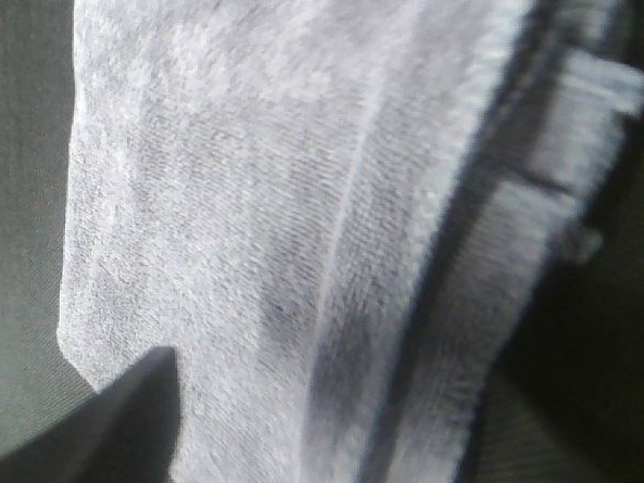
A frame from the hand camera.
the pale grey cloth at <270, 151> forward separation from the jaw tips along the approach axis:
0.028 m
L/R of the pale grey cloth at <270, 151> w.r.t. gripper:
left
